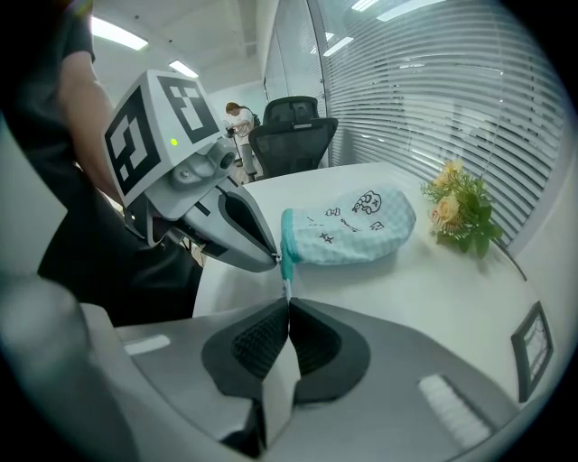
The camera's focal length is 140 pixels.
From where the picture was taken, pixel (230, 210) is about fifteen centimetres away.
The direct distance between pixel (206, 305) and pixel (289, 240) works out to fourteen centimetres.
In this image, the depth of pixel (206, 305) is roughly fifteen centimetres.
